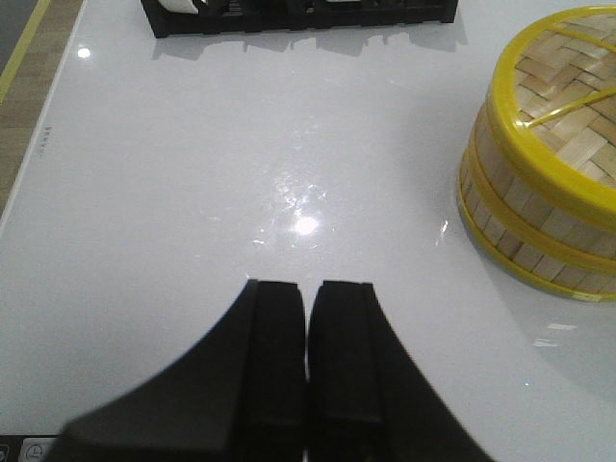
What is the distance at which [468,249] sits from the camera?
45.0cm

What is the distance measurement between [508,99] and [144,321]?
36.1 centimetres

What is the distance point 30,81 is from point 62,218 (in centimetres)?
156.3

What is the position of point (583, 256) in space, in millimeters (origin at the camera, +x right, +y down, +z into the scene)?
(210, 36, 364)

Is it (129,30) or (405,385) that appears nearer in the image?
(405,385)

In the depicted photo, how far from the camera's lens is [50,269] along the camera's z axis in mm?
469

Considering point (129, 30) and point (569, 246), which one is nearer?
point (569, 246)

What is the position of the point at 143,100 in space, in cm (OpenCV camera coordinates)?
(-20.4, -13.5, 58.6)

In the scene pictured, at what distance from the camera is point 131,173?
1.726 feet

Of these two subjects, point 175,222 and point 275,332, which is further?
point 175,222

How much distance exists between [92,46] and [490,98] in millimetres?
530

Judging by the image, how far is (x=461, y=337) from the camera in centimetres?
40.7

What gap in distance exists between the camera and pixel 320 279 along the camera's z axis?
0.442m

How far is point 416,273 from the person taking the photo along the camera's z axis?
1.445 ft

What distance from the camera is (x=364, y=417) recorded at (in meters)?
0.073

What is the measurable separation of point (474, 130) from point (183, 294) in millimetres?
308

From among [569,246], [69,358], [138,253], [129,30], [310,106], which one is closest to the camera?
[569,246]

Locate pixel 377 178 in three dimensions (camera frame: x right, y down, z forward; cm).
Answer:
(7.3, -3.3, 50.0)

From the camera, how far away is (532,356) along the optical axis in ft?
1.295

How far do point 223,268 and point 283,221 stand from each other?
75mm

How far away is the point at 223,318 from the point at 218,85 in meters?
0.537

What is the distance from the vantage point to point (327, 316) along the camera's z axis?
0.100m

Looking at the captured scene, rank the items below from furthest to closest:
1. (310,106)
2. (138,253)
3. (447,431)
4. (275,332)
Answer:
(310,106) > (138,253) > (275,332) > (447,431)
